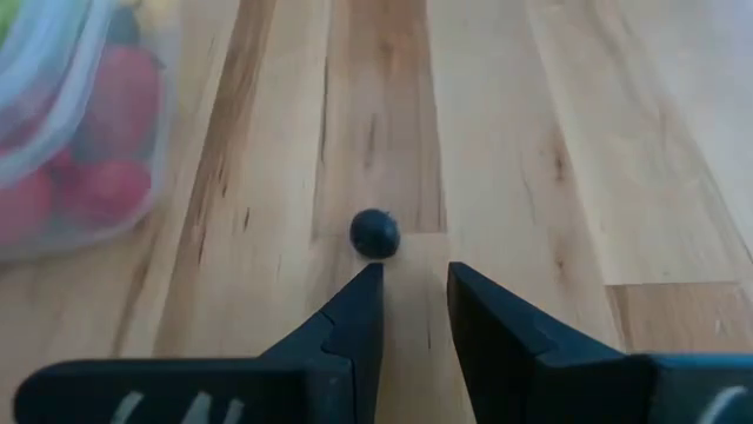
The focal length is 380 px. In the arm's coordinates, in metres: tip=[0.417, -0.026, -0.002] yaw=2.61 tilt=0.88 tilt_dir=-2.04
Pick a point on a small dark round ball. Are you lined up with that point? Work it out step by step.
Small dark round ball: at (374, 233)
Where the gripper would land if lowered straight down: (419, 291)
Offset right in the picture ≈ -0.014 m
Offset up in the picture ≈ 0.015 m
Picture right, in the arm's axes = (cos(yaw), sin(yaw)) = (cos(2.61), sin(2.61)) = (-0.862, 0.507)
Picture up, in the arm's axes = (-sin(yaw), cos(yaw)) = (-0.507, -0.862)
Move = offset right * picture right + offset up * picture up = -0.014 * (-0.862, 0.507) + 0.015 * (-0.507, -0.862) = (0.004, -0.020) m
Goal = tip + move = (0.417, -0.026) + (0.004, -0.020) = (0.421, -0.046) m
Length of the move = sqrt(0.004^2 + (-0.020)^2) = 0.02040 m
Lined up (within 0.02 m)? 0.02040 >= 0.02, so no
